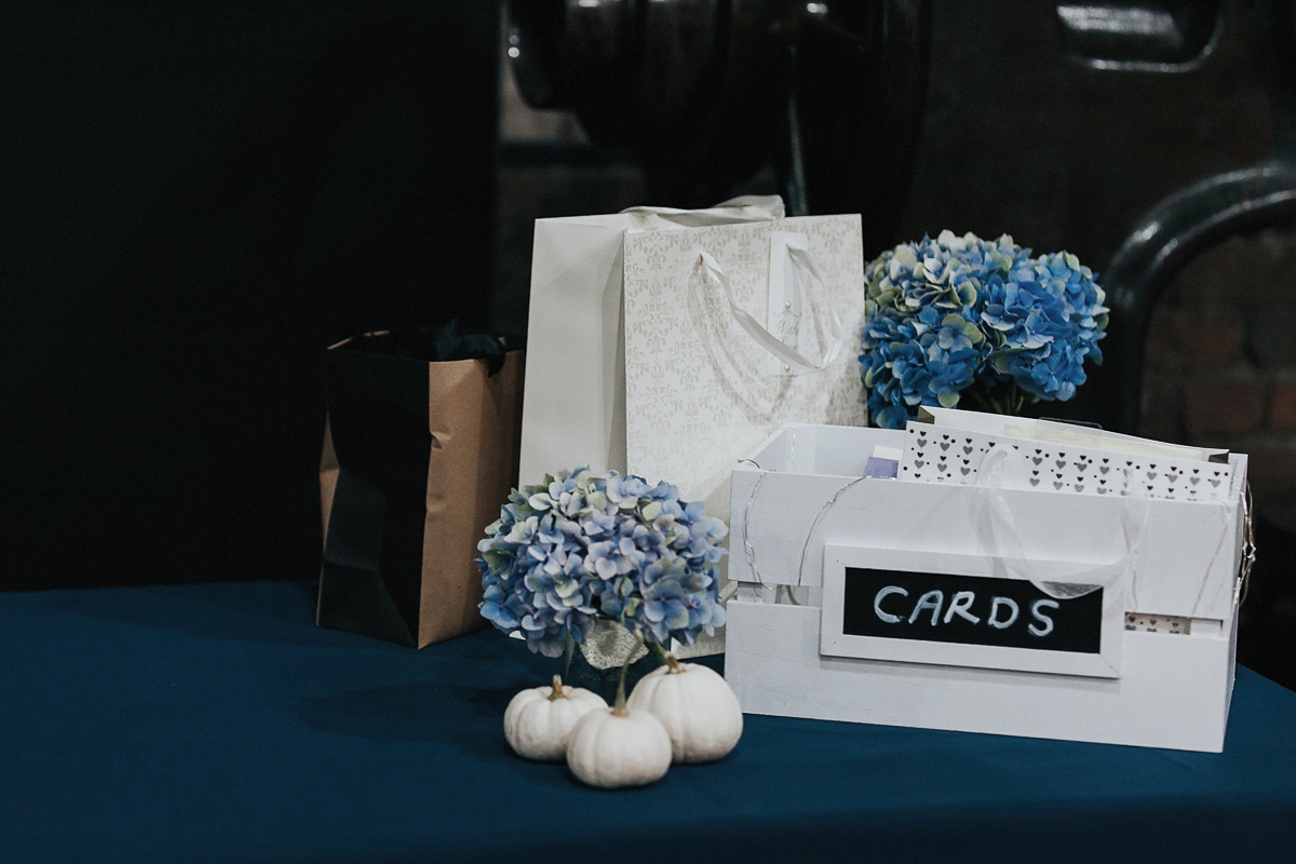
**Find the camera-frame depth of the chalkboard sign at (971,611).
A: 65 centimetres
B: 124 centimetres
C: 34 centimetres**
B

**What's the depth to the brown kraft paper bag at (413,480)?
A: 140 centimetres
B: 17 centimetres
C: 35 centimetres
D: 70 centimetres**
A

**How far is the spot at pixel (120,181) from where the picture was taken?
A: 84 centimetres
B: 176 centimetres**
B

